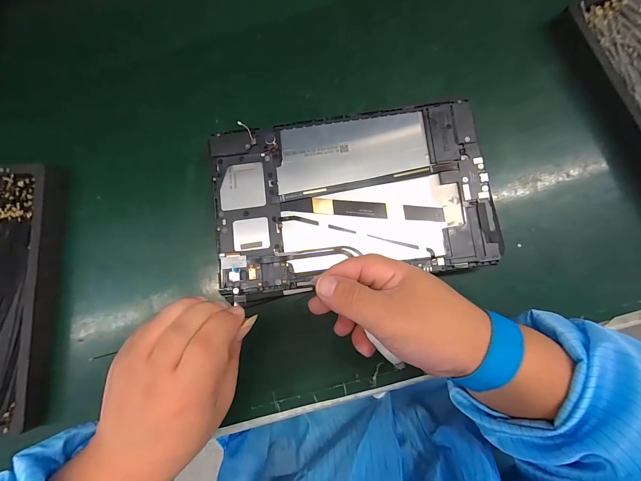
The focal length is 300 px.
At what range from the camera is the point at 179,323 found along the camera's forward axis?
0.182 m

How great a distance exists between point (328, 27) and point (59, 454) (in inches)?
16.37

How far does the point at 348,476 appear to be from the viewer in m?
0.229

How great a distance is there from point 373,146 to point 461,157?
7.8cm

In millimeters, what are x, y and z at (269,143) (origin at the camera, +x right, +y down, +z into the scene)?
(-47, -89, 275)

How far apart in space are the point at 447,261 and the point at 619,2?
300 mm

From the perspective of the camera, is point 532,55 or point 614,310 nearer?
point 614,310

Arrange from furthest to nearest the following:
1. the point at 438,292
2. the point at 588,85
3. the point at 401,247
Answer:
the point at 588,85 → the point at 401,247 → the point at 438,292

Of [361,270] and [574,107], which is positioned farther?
[574,107]

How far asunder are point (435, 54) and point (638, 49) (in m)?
0.180

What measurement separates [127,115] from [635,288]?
51.5cm

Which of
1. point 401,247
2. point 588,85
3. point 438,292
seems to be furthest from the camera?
point 588,85

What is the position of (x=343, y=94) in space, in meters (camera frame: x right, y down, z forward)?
(0.024, -0.153, 0.314)

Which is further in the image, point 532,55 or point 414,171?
point 532,55

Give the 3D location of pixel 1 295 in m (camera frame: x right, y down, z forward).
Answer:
(-0.305, 0.053, 0.287)

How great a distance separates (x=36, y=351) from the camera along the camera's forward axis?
27.8cm

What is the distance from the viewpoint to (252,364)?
0.956 ft

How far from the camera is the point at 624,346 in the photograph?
0.167 meters

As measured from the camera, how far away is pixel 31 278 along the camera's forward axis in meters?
0.280

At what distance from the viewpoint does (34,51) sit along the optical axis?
12.34 inches

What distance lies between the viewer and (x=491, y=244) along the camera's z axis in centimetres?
25.4

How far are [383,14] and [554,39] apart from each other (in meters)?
0.168

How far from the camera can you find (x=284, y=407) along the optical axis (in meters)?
0.275
